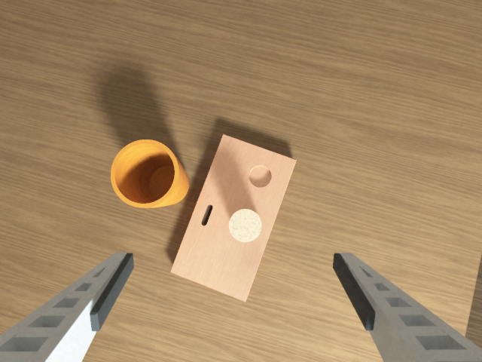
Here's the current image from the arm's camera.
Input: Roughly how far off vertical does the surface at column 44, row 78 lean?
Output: 90°
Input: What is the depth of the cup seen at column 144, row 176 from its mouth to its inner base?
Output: 7.8 cm
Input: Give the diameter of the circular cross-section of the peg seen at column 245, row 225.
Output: 2.8 cm
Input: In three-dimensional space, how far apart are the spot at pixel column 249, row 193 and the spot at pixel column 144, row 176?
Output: 11.1 cm
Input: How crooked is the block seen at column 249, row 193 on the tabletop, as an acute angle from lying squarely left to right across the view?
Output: 70°
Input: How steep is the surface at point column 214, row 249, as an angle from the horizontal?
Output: 0°
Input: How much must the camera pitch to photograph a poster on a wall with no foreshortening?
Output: 82°
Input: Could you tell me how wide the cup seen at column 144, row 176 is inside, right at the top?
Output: 5.2 cm
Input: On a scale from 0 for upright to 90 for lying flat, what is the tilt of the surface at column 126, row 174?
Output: 4°
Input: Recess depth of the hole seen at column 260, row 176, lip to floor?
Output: 0.9 cm
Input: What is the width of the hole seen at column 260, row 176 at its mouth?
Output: 2.3 cm
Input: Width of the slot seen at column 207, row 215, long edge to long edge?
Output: 0.6 cm
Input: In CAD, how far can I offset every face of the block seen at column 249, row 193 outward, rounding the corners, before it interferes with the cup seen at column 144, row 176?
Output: 1.5 cm
